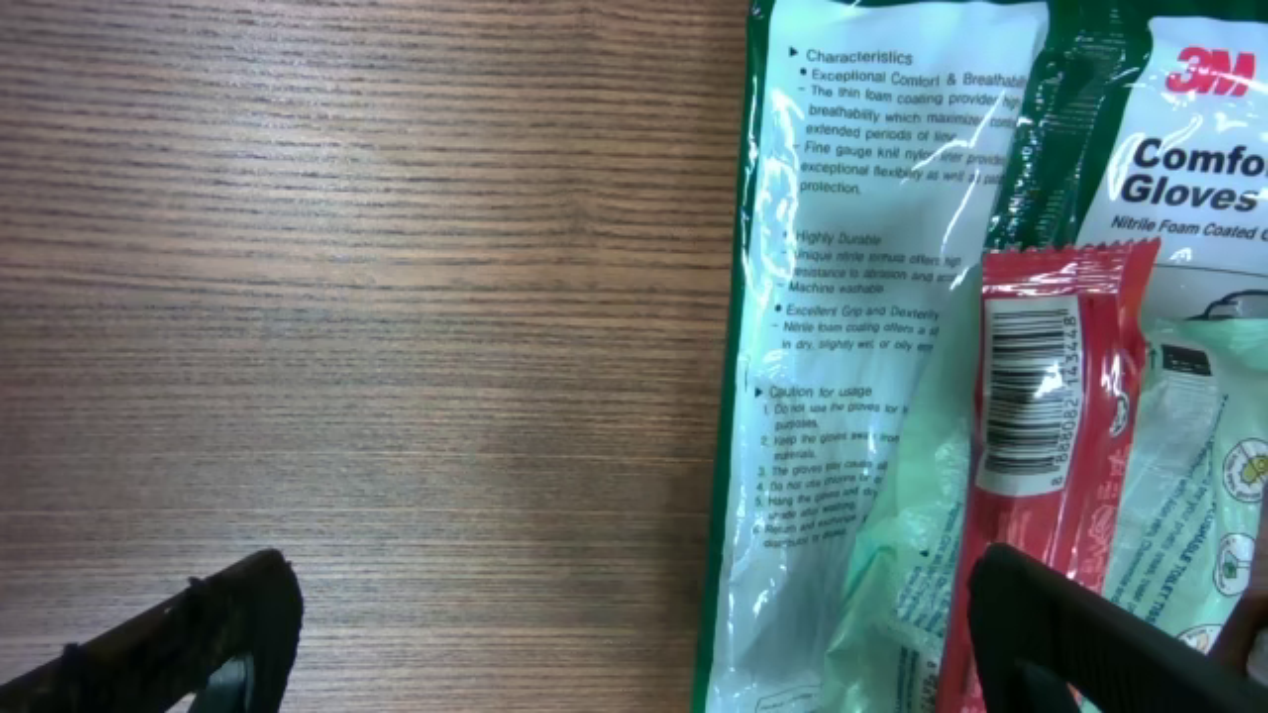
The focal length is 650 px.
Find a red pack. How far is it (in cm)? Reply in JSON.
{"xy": [1062, 339], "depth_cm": 9.9}
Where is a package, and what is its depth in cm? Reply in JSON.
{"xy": [882, 100], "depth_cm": 12.4}
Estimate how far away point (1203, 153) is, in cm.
12.6
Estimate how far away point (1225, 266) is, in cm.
13.4
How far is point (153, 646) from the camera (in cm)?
6.6
